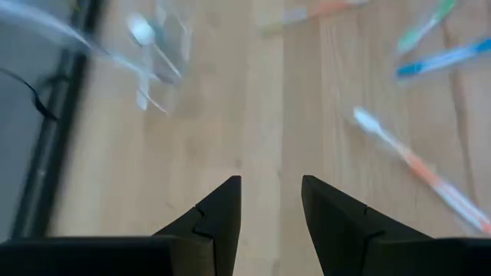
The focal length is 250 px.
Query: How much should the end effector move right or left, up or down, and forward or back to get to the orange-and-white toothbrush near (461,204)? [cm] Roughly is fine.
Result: 20cm right, 9cm down and 11cm forward from the fingertips.
